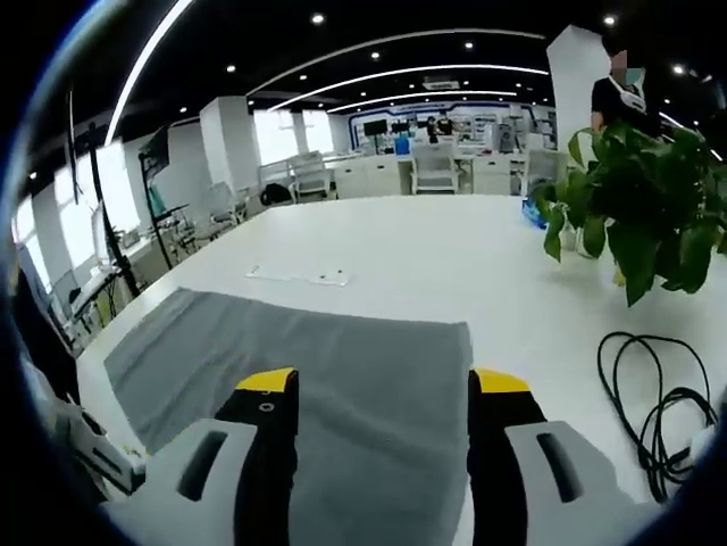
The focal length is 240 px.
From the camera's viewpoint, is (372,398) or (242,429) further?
(372,398)

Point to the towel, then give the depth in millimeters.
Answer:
[294,341], 307 millimeters

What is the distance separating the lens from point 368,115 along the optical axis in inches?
221.48

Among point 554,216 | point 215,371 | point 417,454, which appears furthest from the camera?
point 554,216

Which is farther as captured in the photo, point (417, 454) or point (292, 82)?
point (292, 82)

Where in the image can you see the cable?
(653, 387)

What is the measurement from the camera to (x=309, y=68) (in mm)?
3373

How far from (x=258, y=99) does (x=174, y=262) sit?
14.330ft

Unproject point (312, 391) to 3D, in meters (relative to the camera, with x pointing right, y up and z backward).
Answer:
(-0.070, -0.141, -0.234)

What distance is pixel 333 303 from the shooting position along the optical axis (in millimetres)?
375

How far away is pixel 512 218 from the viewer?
23.04 inches

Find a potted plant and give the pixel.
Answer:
[648, 205]

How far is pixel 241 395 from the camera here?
0.234ft

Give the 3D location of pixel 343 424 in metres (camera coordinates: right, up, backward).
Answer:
(-0.031, -0.156, -0.195)

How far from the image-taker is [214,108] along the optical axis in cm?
290.0

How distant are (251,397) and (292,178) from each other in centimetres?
307.7

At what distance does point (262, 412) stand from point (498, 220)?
66.3 cm

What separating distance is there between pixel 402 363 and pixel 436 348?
0.045 meters

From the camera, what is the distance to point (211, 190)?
289.1cm

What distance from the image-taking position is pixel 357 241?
22.71 inches
